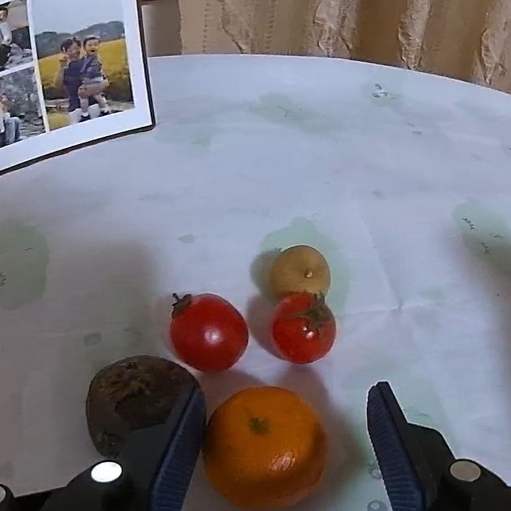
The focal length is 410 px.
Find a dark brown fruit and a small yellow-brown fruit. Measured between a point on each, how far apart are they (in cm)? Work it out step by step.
Dark brown fruit: pixel (135, 408), depth ~ 11.7 cm
Small yellow-brown fruit: pixel (298, 270), depth ~ 16.6 cm
Difference in the image plane ~ 6.8 cm
Depth difference = 16.6 - 11.7 = 4.9 cm
Straight-line distance = sqrt(difference in the image plane**2 + depth difference**2) = sqrt(6.8**2 + 4.9**2) = 8.4 cm
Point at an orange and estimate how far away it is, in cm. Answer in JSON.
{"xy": [265, 446], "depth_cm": 10.6}
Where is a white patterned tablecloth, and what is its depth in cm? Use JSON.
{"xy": [491, 182], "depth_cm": 27.9}
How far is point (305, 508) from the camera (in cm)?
12.1
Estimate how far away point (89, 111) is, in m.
0.25
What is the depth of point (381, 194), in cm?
24.6
